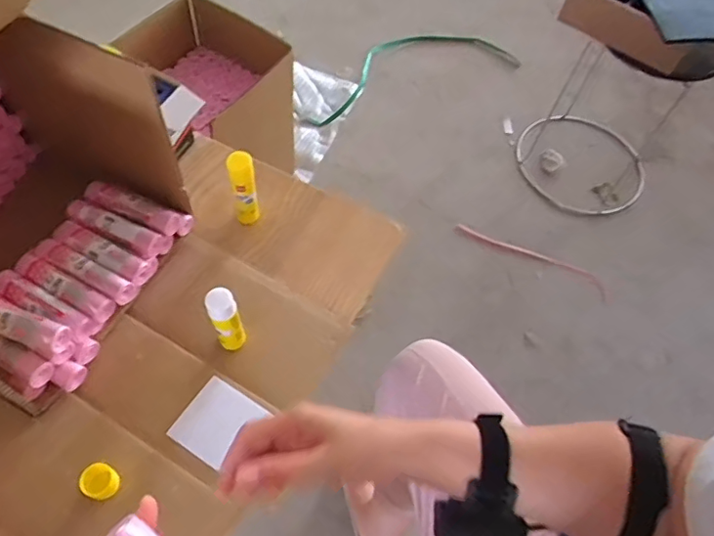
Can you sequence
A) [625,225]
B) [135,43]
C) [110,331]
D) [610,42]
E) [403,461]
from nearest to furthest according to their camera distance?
[403,461] → [110,331] → [610,42] → [135,43] → [625,225]

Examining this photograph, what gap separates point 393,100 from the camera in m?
1.618

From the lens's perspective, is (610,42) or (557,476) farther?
(610,42)

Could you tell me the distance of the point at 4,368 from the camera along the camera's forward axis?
57.8 centimetres

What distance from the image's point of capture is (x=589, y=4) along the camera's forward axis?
3.566 ft

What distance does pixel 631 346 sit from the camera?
1214 mm

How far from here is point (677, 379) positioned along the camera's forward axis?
114.3cm

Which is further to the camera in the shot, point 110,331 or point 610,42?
point 610,42

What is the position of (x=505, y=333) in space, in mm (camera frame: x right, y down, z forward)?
(332, 145, 1231)

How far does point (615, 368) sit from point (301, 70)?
3.934ft

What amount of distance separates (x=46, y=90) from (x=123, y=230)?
185 millimetres

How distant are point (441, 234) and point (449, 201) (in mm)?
266

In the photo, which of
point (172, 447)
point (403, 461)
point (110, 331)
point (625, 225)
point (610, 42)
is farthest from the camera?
point (625, 225)

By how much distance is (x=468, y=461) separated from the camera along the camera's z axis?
1.312 feet

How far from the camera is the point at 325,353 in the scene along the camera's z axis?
2.195 ft

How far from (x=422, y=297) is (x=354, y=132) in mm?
597

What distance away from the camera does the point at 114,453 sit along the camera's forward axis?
58.3 centimetres

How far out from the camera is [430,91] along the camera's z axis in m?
1.681

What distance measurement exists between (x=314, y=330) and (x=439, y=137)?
1165mm

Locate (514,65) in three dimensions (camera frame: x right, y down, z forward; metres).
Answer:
(0.533, -0.686, 1.868)

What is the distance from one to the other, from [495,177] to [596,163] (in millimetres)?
269

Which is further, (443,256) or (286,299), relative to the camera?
(443,256)

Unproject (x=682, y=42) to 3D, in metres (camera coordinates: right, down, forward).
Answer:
(0.582, -0.403, 0.991)
